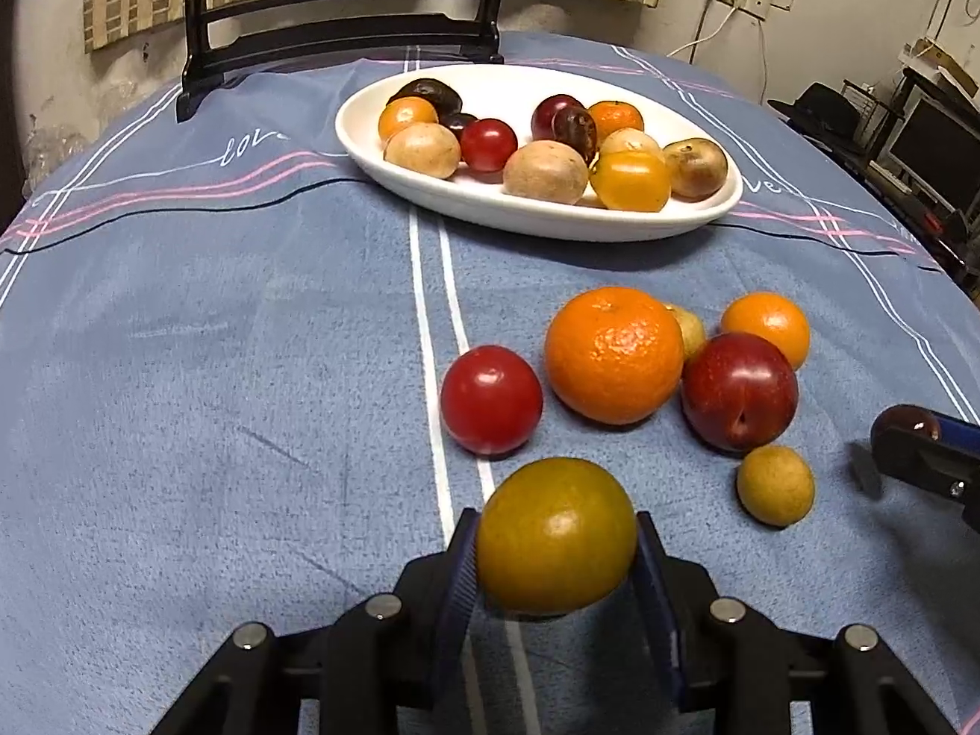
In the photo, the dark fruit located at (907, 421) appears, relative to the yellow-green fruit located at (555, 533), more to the right.
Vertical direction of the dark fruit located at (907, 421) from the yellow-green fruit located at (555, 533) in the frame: up
